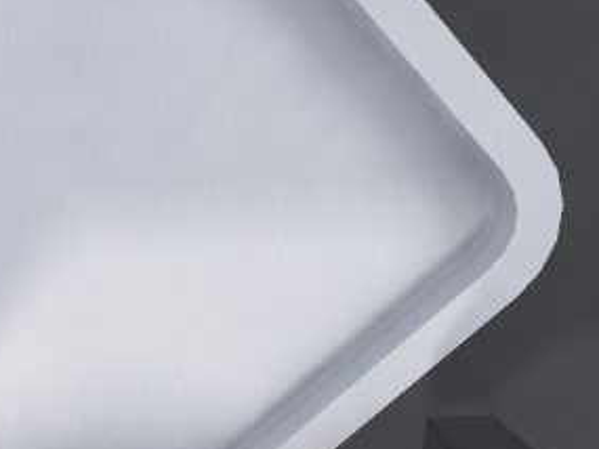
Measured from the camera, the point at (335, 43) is 104 mm away.
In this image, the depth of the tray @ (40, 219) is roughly 103 mm.
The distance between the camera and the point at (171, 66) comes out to 100 mm.
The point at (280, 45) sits 103 mm from the camera.
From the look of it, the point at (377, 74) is 107 mm from the camera.
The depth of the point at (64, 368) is 111 mm.
